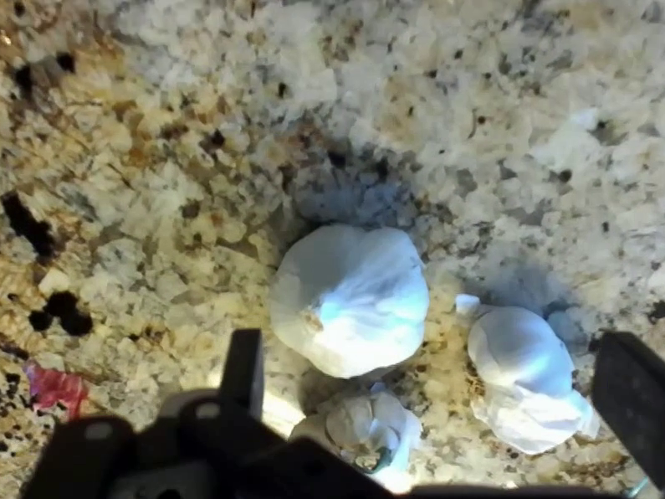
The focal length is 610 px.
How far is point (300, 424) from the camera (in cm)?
26.4
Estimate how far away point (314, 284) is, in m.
0.218
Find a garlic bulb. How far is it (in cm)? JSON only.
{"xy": [349, 290], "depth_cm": 21.6}
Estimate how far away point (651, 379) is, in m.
0.134
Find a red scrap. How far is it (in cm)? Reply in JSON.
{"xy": [58, 386], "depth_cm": 28.6}
